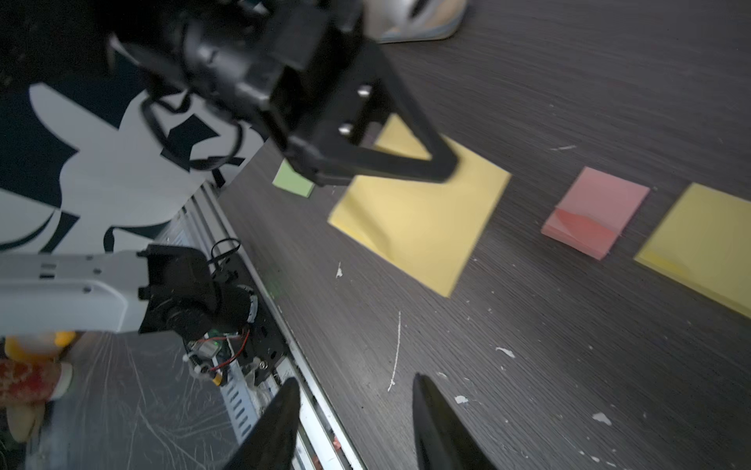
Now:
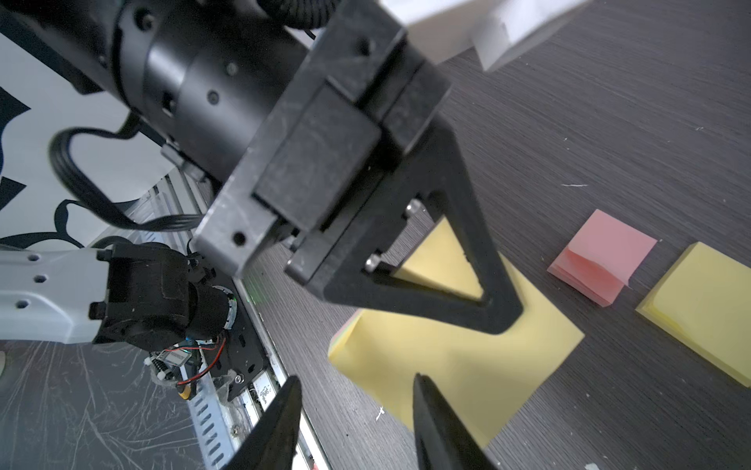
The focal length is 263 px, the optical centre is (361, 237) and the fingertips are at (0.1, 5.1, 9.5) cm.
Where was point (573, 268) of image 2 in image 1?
[565, 226]
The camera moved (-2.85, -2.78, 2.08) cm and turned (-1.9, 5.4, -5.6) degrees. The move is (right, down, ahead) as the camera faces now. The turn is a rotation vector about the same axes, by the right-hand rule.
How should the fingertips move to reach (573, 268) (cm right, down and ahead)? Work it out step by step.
Same point in image 1: (565, 226)
Lens distortion: small
With the camera's turn undone = (565, 226) rotated by (1.9, -5.4, 5.6) degrees = (529, 236)
Disparity in x = 529 − 573 = -44 px
Pixels from centre = 529 − 361 = 168 px
Depth = (focal length × move right − pixels from centre × move ahead) ÷ disparity = (263 × (-2.85) − 168 × 2.08) ÷ (-44) = (-749.55 − 349.44) ÷ (-44) = -1098.99 ÷ (-44) = 25.0 cm
Right of the camera ≈ 20.2 cm
Down from the camera ≈ 2.7 cm
From the fingertips = (right, down, depth) − fingertips = (20.2, 2.7, 25.0) − (0.1, 5.1, 9.5) = (20.1, -2.4, 15.5) cm
Would the fingertips close on that exact spot? no
